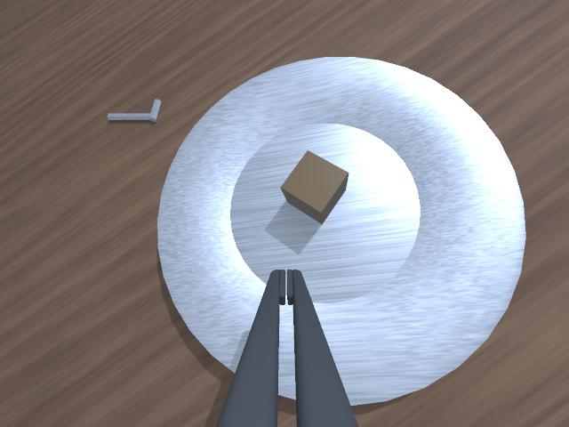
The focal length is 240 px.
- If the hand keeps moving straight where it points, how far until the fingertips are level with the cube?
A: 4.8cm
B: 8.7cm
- A: 4.8cm
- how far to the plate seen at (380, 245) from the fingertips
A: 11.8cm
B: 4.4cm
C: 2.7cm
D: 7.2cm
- D: 7.2cm
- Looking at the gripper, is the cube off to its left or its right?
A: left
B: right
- B: right
